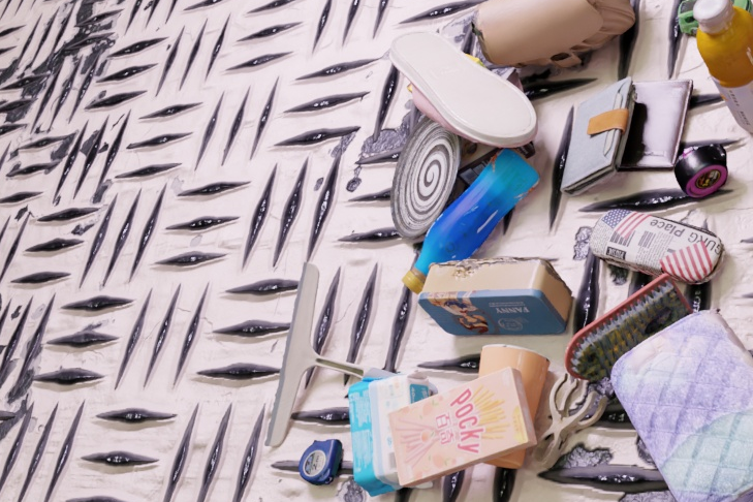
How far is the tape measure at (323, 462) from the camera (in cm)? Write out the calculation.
Edge pixels: (320, 440), (320, 485)
Physical size ≈ 5.6 cm
Apparent size = 485 − 440 = 45 px
Focal length ≈ 950 px
Depth = focal length × physical size / apparent size = 950 × 5.6 / 45 = 118.2 cm
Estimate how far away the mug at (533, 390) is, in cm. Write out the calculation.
Edge pixels: (516, 346), (497, 466)
Physical size ≈ 13.4 cm
Apparent size = √((516 − 497)² + (466 − 346)²) = 121 px
Depth = focal length × physical size / apparent size = 950 × 13.4 / 121 = 105.2 cm
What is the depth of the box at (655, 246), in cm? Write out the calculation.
Edge pixels: (591, 229), (720, 262)
Physical size ≈ 14.7 cm
Apparent size = √((720 − 591)² + (262 − 229)²) = 133 px
Depth = focal length × physical size / apparent size = 950 × 14.7 / 133 = 105.0 cm
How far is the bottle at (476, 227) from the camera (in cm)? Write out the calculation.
Edge pixels: (525, 160), (407, 287)
Physical size ≈ 22.0 cm
Apparent size = √((525 − 407)² + (287 − 160)²) = 173 px
Depth = focal length × physical size / apparent size = 950 × 22.0 / 173 = 120.8 cm
